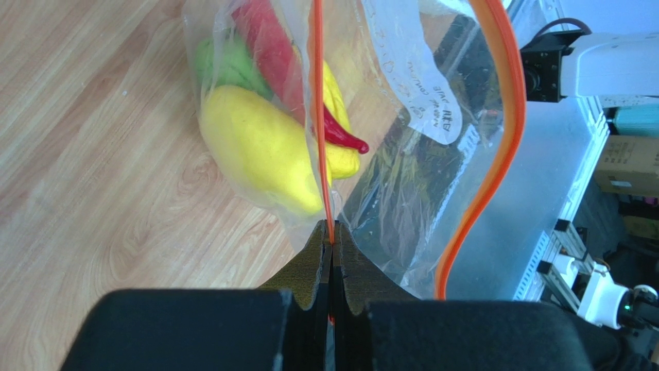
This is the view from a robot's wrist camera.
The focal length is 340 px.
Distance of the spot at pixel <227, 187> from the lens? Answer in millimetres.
Depth: 329 millimetres.

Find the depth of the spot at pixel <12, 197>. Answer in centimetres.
24.1 centimetres from the camera.

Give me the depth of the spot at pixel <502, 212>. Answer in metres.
0.625 metres.

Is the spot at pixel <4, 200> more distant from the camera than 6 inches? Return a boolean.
True

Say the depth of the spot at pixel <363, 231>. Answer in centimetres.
Roughly 43.9 centimetres from the viewpoint.

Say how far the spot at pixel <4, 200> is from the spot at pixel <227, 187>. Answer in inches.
Around 6.4 inches, point to point.

